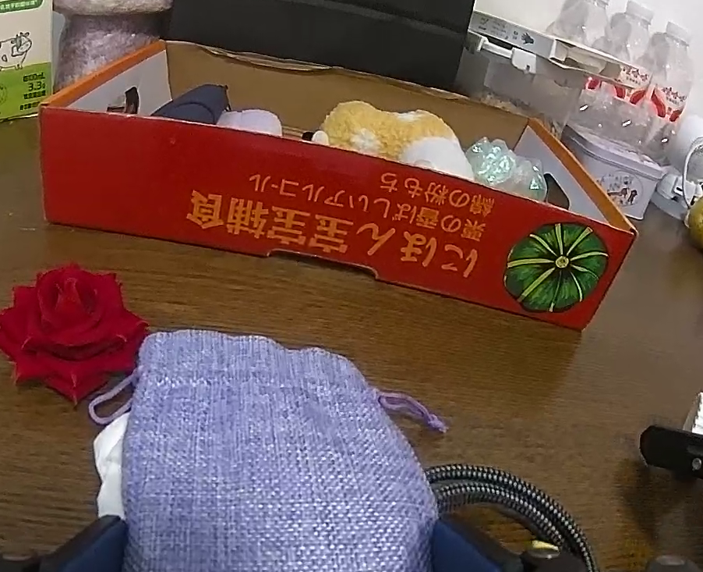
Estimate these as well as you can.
Estimate the camera's range to pixel [559, 358]. In centimetres, please. A rough figure will do. Answer in a sentence. -> Relative to the camera, pixel [559, 358] sits at a depth of 30 cm.
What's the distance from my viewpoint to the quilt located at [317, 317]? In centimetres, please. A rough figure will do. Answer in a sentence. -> I don't see the quilt anywhere in the frame.
Give me the direct distance from pixel [387, 499] to pixel [116, 88]. In centimetres, please. A rough figure will do. Answer in a sentence. -> Going straight from pixel [387, 499] to pixel [116, 88] covers 33 cm.
Point to a red box, then give the depth in centimetres. -> [287, 222], 30 cm
